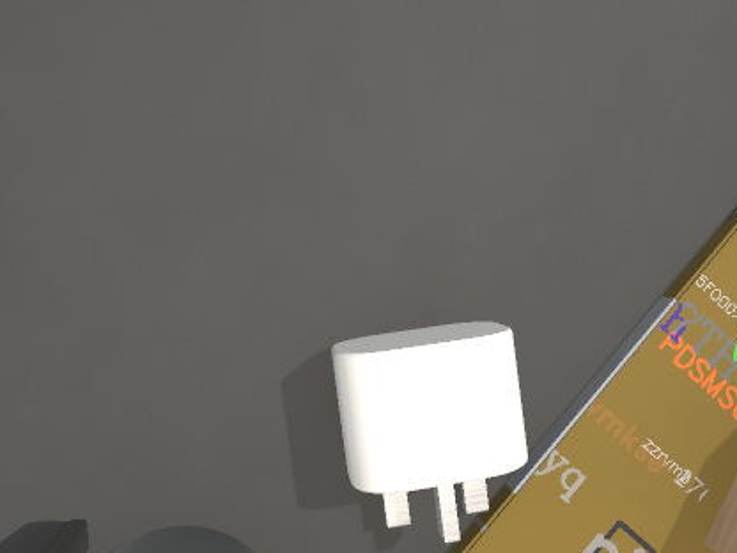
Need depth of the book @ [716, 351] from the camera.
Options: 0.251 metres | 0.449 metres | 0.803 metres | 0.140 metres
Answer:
0.251 metres
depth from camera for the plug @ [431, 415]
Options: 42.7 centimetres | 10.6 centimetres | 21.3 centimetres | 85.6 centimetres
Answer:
21.3 centimetres
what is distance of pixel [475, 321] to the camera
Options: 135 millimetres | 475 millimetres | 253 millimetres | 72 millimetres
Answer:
253 millimetres
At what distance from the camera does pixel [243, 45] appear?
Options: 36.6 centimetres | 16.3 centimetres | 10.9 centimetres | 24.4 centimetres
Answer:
24.4 centimetres
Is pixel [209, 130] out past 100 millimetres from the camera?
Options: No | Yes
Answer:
Yes
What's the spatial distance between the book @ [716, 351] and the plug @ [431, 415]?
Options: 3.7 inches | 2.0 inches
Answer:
3.7 inches
